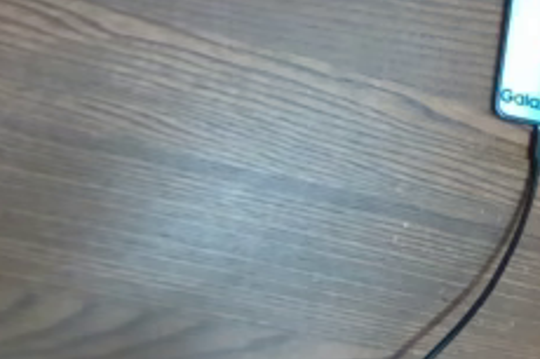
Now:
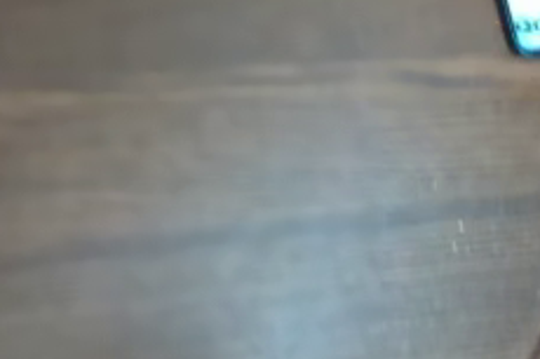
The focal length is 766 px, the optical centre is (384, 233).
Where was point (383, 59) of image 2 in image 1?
[395, 83]
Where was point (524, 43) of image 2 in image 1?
[502, 108]
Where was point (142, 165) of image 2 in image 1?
[194, 101]
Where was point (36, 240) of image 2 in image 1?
[102, 130]
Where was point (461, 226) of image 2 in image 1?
[405, 225]
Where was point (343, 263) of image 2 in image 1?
[312, 222]
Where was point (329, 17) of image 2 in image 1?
[368, 37]
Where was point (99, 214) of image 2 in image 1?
[153, 127]
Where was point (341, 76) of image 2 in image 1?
[360, 85]
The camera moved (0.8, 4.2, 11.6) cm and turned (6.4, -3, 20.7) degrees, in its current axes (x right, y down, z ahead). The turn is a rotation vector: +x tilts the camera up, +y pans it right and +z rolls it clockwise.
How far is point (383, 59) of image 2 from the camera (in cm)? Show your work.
Same point in image 1: (395, 83)
Lens distortion: small
Without the rotation = (395, 83) rotated by (-6.4, 3, -20.7) degrees = (396, 167)
Parallax in y = 167 - 59 = 108 px
Pixels from centre = 167 - 233 = -66 px
Depth = (focal length × move down - pixels from centre × move ahead) / parallax = (766 × 4.2 - (-66) × 11.6) / 108 = (3217.2 - (-765.6)) / 108 = 3982.8 / 108 = 36.9 cm
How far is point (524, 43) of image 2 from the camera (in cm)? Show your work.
Same point in image 1: (502, 108)
Lens distortion: small
Without the rotation = (502, 108) rotated by (-6.4, 3, -20.7) degrees = (504, 152)
Parallax in y = 152 - 43 = 109 px
Pixels from centre = 152 - 233 = -81 px
Depth = (focal length × move down - pixels from centre × move ahead) / parallax = (766 × 4.2 - (-81) × 11.6) / 109 = (3217.2 - (-939.6)) / 109 = 4156.8 / 109 = 38.1 cm
